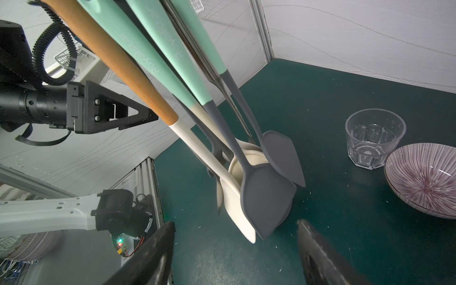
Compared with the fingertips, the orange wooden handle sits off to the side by one hundred six millimetres left.
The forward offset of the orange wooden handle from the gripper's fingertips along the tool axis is sixty-eight millimetres.
